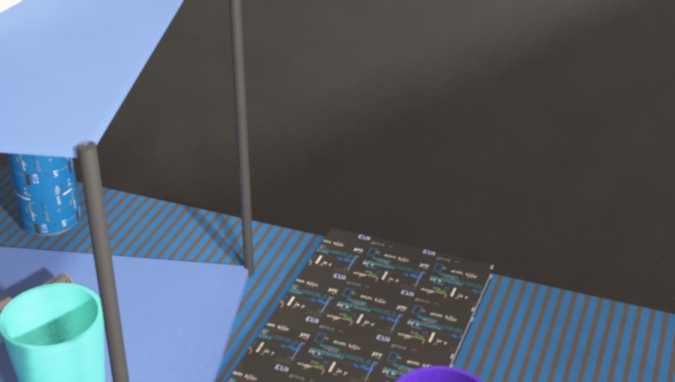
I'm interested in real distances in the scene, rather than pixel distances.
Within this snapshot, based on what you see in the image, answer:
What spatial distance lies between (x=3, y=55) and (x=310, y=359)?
35.4 centimetres

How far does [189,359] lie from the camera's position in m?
0.814

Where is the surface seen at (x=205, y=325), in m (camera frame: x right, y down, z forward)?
(-0.104, 0.106, 0.846)

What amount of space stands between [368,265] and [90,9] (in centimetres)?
38.0

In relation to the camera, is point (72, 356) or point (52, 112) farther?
point (72, 356)

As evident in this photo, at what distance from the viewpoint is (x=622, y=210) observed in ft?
3.925

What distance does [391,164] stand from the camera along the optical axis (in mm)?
1274

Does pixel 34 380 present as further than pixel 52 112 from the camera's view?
Yes

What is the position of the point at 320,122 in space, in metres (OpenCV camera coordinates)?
(-0.020, -0.081, 1.279)

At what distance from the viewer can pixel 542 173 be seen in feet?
3.964

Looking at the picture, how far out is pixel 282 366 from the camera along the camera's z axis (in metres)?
0.801

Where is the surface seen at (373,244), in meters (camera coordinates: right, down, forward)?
(0.031, 0.046, 0.928)

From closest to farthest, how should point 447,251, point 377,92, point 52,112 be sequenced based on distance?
point 52,112
point 377,92
point 447,251

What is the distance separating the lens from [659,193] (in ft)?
3.837

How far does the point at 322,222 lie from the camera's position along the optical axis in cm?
135.8

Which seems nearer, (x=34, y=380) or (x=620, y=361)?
(x=34, y=380)

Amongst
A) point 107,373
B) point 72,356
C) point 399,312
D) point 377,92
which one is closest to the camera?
point 72,356

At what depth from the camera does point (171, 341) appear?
0.831m

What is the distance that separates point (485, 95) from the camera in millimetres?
1181

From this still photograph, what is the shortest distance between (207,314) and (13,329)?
0.599 ft

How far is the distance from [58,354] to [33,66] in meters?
0.213

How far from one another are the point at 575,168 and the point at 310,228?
35.5 centimetres

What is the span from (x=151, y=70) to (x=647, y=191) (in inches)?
23.88
